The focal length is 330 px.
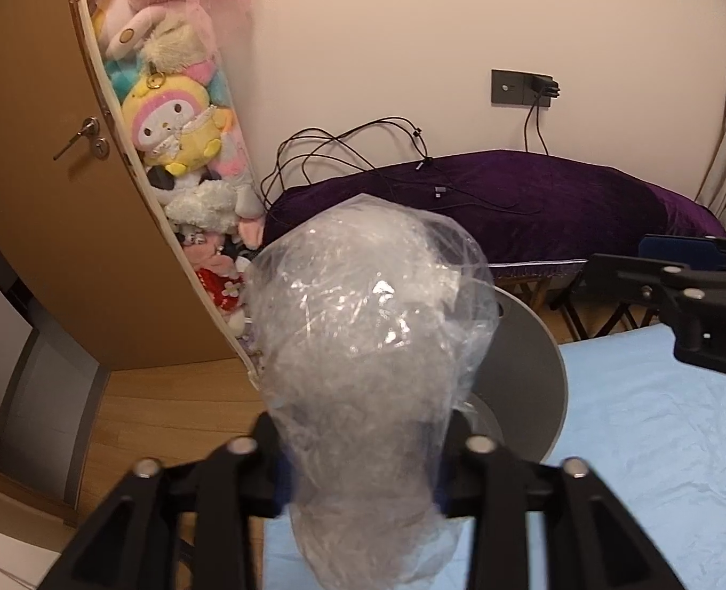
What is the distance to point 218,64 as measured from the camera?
461 mm

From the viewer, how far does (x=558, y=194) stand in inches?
24.04

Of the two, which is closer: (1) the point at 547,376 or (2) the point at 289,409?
(2) the point at 289,409

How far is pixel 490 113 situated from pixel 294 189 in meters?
0.533

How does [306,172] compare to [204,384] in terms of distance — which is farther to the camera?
[204,384]

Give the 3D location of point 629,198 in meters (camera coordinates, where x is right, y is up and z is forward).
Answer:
(0.660, 0.244, 0.586)

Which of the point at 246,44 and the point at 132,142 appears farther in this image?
the point at 246,44

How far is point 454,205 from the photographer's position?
0.626 metres

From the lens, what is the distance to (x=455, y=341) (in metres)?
0.096

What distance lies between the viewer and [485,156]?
723mm

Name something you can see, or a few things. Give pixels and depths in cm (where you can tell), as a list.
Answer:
- crumpled clear plastic bag [369, 383]
- grey bin [524, 373]: 30.7 cm

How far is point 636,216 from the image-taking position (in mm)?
571

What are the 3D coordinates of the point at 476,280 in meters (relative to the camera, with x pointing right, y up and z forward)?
(0.039, 0.005, 0.109)

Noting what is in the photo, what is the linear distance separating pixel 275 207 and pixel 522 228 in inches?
21.84

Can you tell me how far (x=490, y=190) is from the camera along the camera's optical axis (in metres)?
0.641

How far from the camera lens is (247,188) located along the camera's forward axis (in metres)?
0.640

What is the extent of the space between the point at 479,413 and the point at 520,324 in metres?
0.236

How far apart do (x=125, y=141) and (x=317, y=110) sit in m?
0.436
